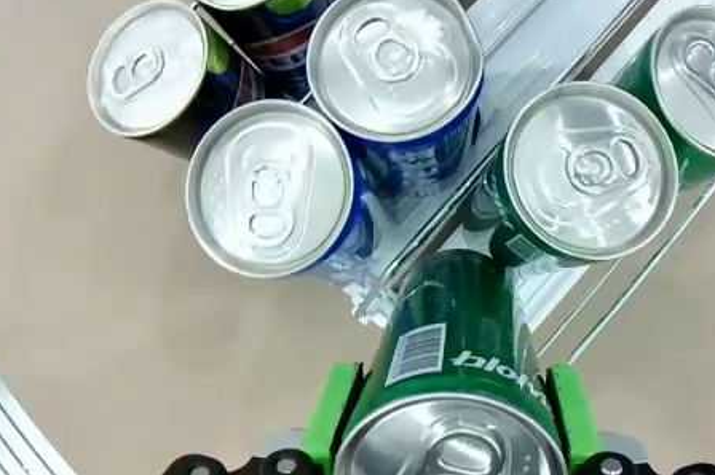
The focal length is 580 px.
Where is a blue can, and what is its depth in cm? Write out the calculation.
Location: (396, 53)
Endpoints: (340, 128), (474, 36)
Span in the image = √((474 - 340)² + (128 - 36)²) = 163 px
Actual span ≈ 4.8 cm
Depth = focal length · actual span / span in the image = 580 · 4.8 / 163 = 17.1 cm
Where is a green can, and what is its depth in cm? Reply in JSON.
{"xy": [711, 77], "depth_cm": 16.3}
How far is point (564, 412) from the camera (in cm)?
12.5
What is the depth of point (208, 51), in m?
0.180
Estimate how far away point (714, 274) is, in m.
0.298
